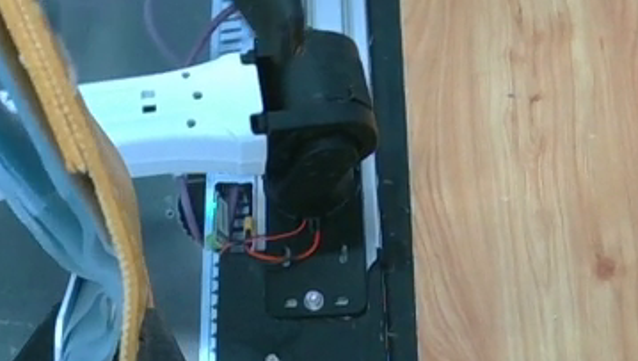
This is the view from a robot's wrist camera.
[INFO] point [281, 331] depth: 0.540 m
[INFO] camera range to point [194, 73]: 0.458 m
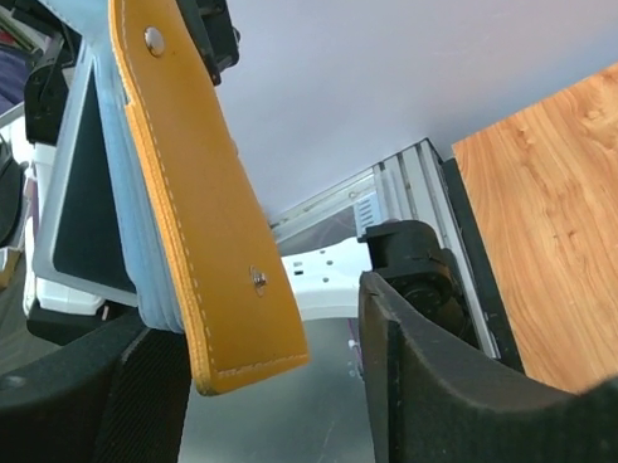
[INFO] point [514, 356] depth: 0.528 m
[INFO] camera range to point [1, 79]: 0.865 m
